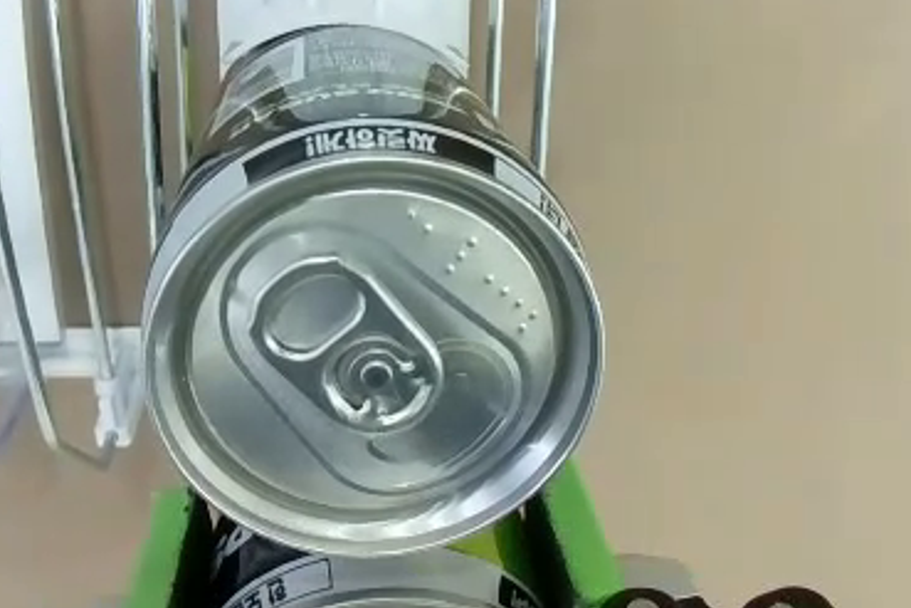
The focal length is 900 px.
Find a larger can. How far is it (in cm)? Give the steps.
Location: (374, 322)
Opposite edges: (171, 217), (593, 392)
Size in the image = sqrt((593 - 171)**2 + (392 - 217)**2) = 457 px
Actual size ~ 5.4 cm
Depth = focal length * actual size / size in the image = 900 * 5.4 / 457 = 10.6 cm
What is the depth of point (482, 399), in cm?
10.5
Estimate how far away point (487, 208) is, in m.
0.096
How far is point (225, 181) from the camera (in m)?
0.099
